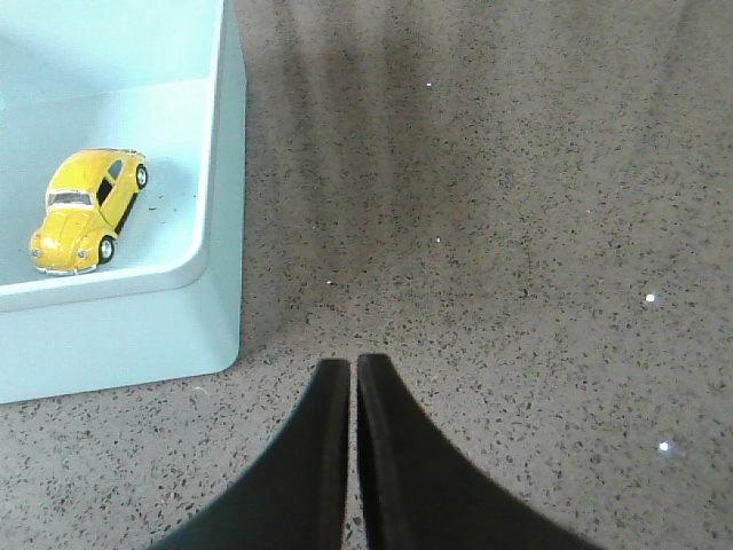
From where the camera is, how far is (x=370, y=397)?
0.095 meters

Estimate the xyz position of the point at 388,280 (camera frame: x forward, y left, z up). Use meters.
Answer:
(0.344, -0.013, -0.019)

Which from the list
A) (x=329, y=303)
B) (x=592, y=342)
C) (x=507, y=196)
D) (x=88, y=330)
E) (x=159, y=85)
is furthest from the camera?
(x=159, y=85)

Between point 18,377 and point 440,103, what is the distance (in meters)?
0.341

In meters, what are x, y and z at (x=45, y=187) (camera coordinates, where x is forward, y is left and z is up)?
(0.428, 0.243, 0.047)

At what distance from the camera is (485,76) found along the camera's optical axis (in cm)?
47.2

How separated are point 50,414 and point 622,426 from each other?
29.5 centimetres

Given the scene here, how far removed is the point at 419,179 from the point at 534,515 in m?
0.345

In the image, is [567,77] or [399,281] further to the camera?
[567,77]

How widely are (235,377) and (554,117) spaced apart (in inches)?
11.84

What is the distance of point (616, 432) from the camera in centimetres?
27.4

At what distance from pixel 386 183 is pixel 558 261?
0.129m

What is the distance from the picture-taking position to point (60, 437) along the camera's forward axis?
0.967 feet

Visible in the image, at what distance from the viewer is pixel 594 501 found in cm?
25.5

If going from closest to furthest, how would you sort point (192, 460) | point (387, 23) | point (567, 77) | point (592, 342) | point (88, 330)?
point (88, 330) < point (192, 460) < point (592, 342) < point (567, 77) < point (387, 23)

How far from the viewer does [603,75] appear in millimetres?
459

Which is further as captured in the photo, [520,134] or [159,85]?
[159,85]

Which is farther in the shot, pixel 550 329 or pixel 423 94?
pixel 423 94

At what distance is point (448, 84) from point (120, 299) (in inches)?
12.91

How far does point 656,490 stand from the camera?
0.838 feet

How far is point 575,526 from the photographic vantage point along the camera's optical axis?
0.815 ft

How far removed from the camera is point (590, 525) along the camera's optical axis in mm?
249

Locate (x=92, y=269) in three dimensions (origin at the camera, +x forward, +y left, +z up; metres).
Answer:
(0.358, 0.174, -0.013)
